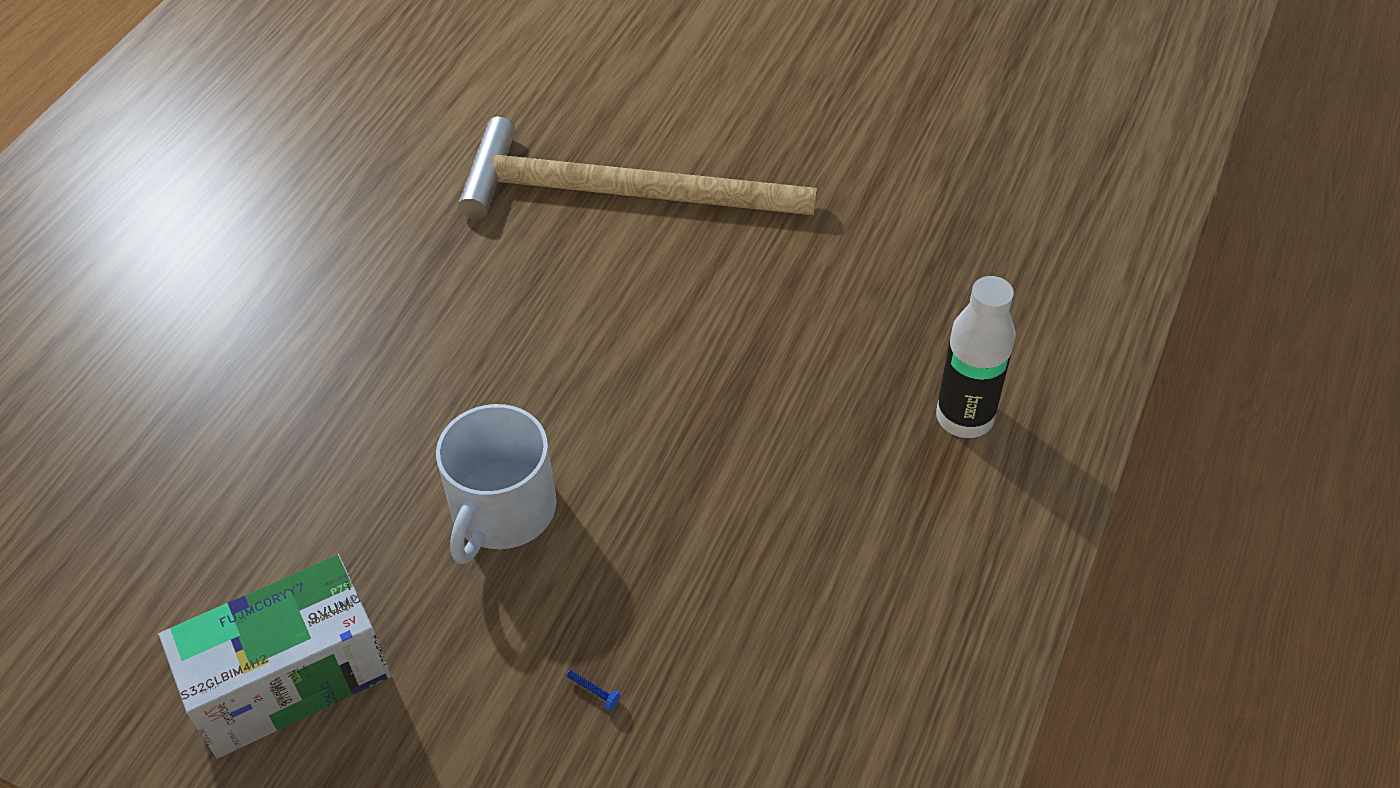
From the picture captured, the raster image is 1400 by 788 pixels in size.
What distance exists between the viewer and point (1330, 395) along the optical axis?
2.132 metres

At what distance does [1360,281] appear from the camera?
7.441 ft

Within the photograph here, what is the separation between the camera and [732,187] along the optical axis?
1.316m

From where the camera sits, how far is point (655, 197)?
4.367 feet

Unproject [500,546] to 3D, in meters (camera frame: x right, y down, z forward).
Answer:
(-0.152, 0.116, 1.110)

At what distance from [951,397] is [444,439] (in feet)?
1.292

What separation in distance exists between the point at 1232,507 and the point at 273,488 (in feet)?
4.532

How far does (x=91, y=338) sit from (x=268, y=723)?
1.396 feet

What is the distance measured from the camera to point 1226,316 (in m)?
2.227

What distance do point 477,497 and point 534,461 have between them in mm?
95

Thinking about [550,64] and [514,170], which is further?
[550,64]

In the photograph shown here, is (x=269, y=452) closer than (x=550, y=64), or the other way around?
(x=269, y=452)

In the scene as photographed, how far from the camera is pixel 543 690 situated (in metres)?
1.041

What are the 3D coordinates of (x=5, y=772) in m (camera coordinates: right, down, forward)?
(-0.480, 0.262, 1.007)

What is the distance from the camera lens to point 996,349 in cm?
108.7

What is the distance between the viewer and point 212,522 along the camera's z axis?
113.1 centimetres

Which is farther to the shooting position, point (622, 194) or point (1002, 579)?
point (622, 194)
